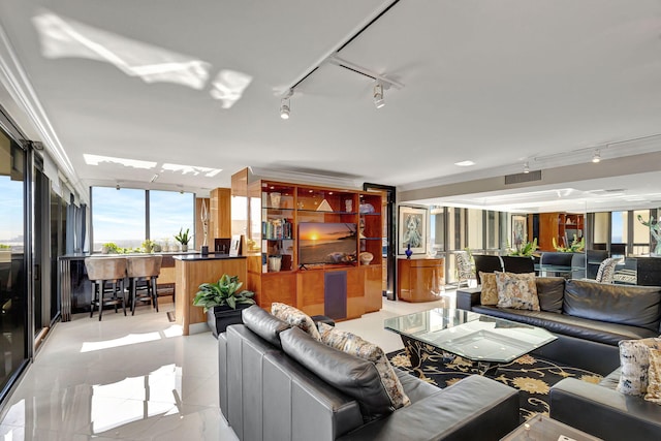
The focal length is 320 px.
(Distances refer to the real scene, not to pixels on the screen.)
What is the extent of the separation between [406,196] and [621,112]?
413cm

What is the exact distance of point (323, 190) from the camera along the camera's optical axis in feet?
17.1

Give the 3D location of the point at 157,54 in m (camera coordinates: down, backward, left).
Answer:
(-0.98, -1.87, 1.02)

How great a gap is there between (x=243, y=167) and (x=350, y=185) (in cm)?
206

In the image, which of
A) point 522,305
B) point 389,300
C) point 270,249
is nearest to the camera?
point 522,305

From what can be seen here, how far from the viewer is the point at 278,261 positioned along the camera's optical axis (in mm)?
4777

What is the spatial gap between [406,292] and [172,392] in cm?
487

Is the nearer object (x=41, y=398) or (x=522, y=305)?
(x=41, y=398)

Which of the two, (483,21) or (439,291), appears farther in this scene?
(439,291)

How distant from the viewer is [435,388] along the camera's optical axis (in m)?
1.84

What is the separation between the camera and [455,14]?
152 cm

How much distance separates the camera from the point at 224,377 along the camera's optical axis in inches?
89.0

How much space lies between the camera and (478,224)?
8.75 metres

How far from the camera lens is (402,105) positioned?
8.59ft

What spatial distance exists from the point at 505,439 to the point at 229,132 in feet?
10.6

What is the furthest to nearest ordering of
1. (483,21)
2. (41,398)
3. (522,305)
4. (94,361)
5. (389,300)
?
(389,300)
(522,305)
(94,361)
(41,398)
(483,21)

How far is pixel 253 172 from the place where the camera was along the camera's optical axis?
496cm

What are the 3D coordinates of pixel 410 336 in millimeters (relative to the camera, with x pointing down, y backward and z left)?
(1091, -2980, -755)

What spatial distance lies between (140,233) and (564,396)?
27.1 ft

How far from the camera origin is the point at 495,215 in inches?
358

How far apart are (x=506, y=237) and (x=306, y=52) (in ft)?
30.2

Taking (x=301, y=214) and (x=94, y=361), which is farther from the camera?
(x=301, y=214)

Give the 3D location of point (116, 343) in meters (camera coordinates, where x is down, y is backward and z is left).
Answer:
(1.52, -3.91, 2.65)
